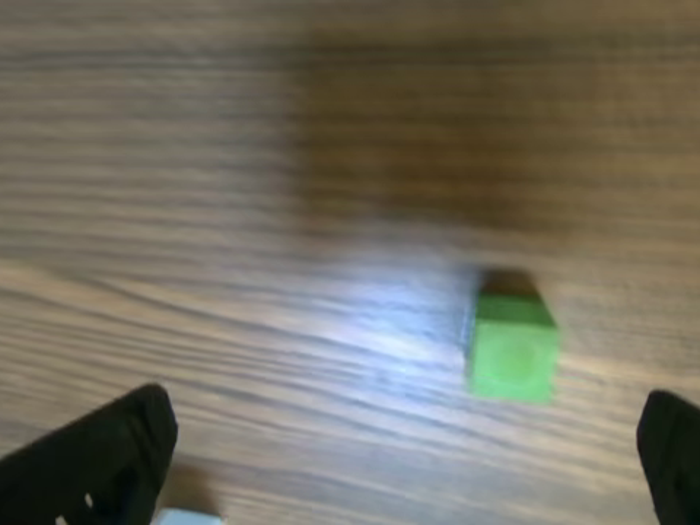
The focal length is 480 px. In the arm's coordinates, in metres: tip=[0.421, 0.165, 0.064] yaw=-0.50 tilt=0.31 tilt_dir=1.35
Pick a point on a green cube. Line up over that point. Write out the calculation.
Green cube: at (512, 347)
Spot straight below the gripper: (425, 306)
Error right in the image ≈ 0.029 m
Error up in the image ≈ -0.006 m
Image right, in the arm's axes = (cos(yaw), sin(yaw)) = (cos(-0.50), sin(-0.50)) = (0.878, -0.479)
Image up, in the arm's axes = (-sin(yaw), cos(yaw)) = (0.479, 0.878)
Move = error right × image right + error up × image up = 0.029 × (0.878, -0.479) + (-0.006) × (0.479, 0.878) = (0.023, -0.019) m
Target = tip + move = (0.421, 0.165) + (0.023, -0.019) = (0.444, 0.146) m
Length of the move = √(0.023² + (-0.019)²) = 0.030 m
Lined up already (within 0.02 m)? 0.030 ≥ 0.02, so no
